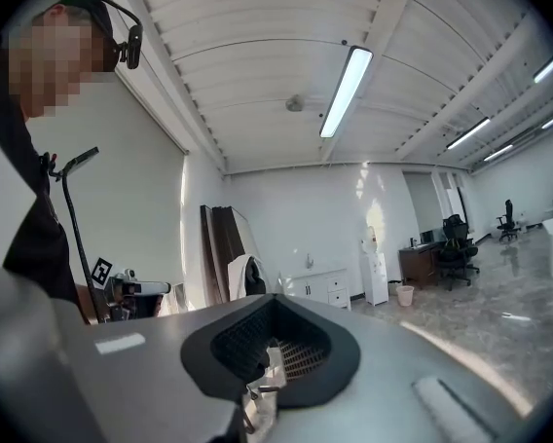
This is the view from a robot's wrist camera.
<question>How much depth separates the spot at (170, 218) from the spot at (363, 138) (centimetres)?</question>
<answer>by 94 cm</answer>
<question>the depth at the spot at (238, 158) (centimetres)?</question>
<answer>It's roughly 264 cm from the lens.</answer>
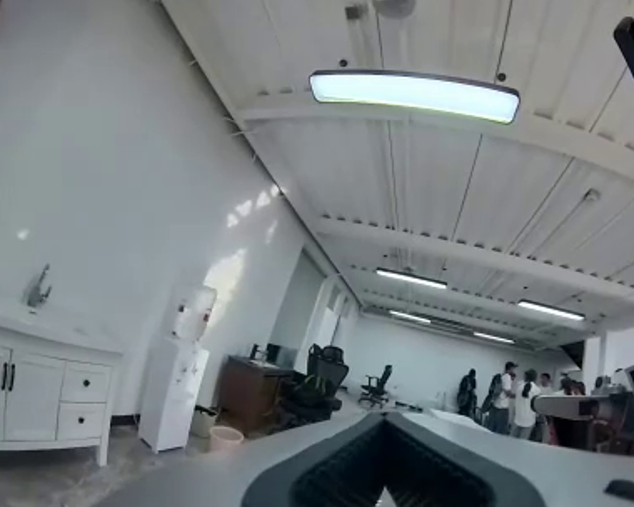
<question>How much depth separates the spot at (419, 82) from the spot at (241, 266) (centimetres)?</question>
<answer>by 172 cm</answer>
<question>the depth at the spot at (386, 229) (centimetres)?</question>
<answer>It's roughly 340 cm from the lens.</answer>
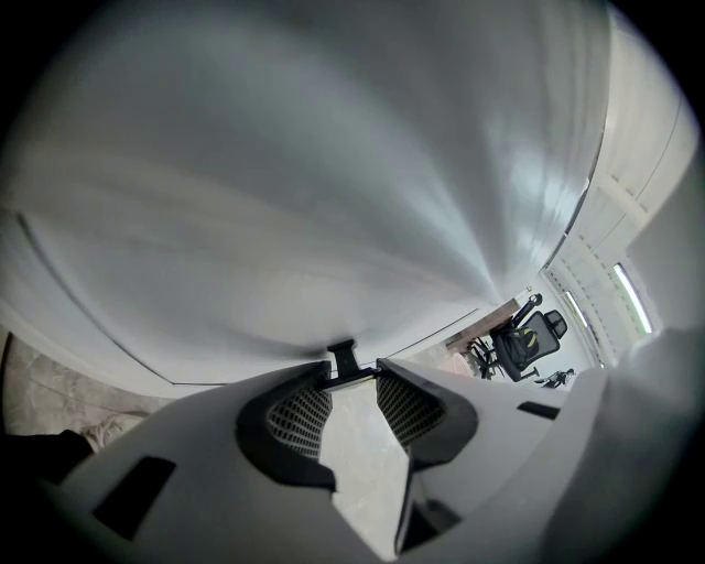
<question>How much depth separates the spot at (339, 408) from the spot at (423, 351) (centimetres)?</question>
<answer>by 60 cm</answer>
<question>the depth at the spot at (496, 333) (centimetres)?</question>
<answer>It's roughly 140 cm from the lens.</answer>
